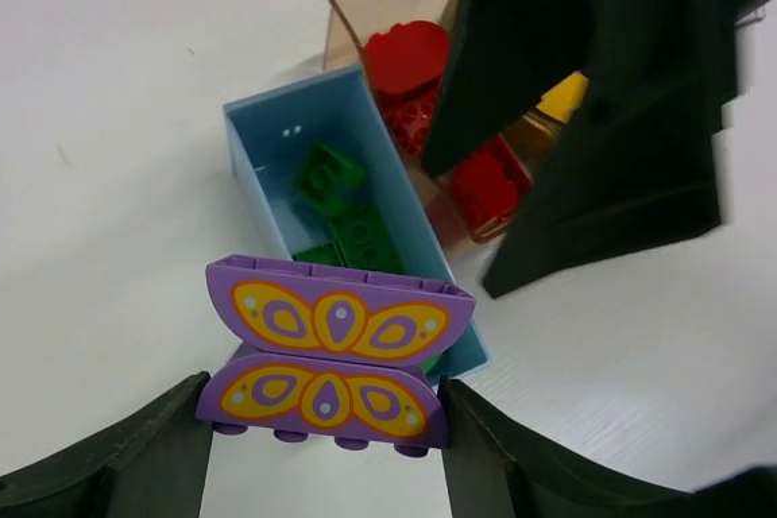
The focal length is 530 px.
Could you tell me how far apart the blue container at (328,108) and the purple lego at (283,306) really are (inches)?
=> They're about 7.9 inches apart.
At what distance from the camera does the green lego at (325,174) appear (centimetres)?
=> About 30.0 centimetres.
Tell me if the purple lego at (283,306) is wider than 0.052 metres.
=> no
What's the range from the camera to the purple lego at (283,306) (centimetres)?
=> It's roughly 12.3 centimetres from the lens.
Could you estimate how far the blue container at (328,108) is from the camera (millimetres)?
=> 289 millimetres from the camera.
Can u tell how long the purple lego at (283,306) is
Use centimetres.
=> I make the purple lego at (283,306) about 6.0 centimetres.
